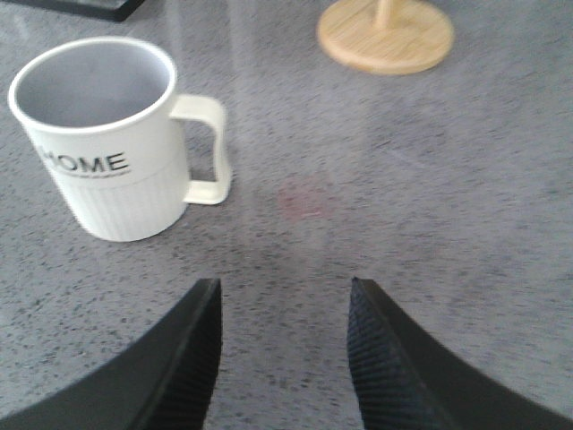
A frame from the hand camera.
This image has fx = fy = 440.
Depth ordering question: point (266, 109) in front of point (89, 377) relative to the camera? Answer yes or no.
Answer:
no
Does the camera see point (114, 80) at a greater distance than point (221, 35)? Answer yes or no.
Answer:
no
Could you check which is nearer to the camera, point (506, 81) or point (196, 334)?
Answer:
point (196, 334)
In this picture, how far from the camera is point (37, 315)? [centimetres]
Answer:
24.9 cm
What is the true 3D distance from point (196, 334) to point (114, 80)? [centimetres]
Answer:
22.6 cm
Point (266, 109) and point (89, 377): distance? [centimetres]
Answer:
31.4 cm
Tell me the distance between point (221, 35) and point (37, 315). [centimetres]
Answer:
30.1 cm
